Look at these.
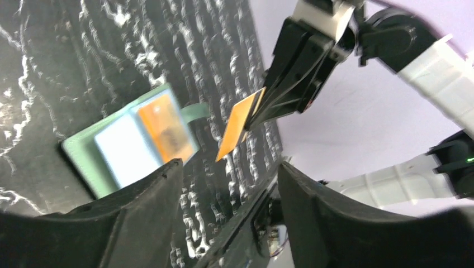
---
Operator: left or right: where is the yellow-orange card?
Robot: Left
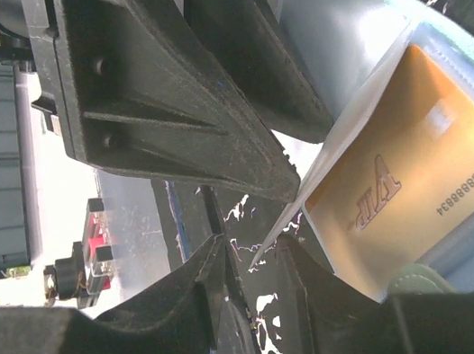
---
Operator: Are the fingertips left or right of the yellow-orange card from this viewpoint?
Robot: Left
